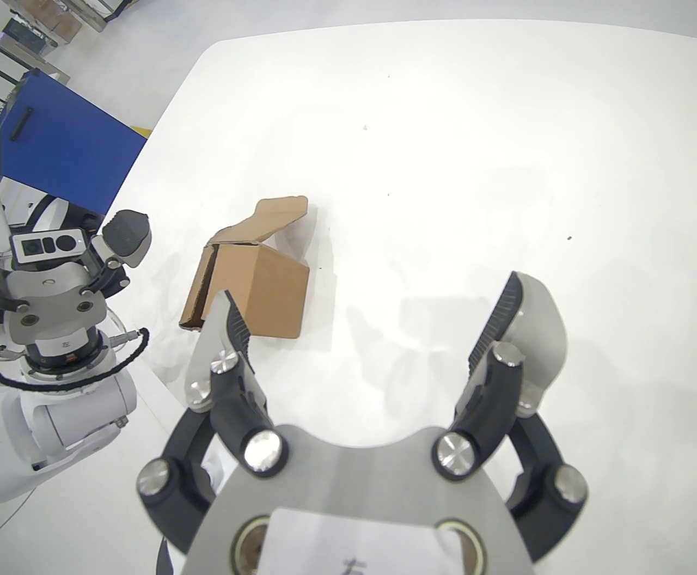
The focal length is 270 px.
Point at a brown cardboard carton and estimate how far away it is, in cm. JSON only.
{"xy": [267, 284], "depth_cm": 24.7}
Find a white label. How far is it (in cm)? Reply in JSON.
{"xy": [301, 542], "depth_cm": 4.4}
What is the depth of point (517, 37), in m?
0.280
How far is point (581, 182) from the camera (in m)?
0.225
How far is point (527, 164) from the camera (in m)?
0.245
